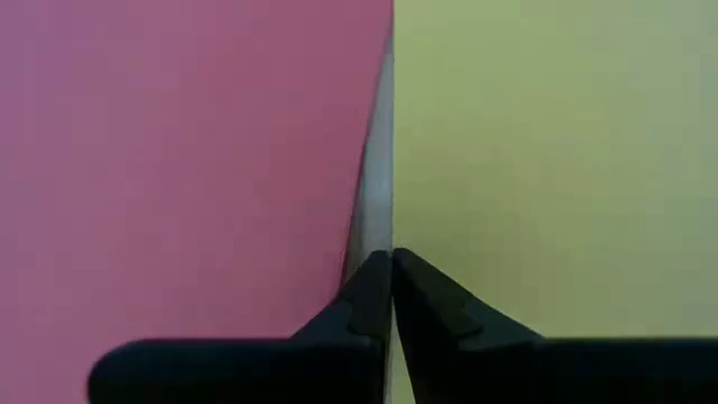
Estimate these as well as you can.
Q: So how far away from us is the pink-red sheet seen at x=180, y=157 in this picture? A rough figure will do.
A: about 10 cm
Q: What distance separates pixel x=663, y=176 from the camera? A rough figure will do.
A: about 9 cm
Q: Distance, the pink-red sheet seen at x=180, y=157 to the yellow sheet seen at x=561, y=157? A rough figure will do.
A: about 11 cm
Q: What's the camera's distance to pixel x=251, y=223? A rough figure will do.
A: about 10 cm
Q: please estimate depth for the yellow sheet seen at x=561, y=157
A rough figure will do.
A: about 10 cm
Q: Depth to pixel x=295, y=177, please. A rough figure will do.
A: about 10 cm
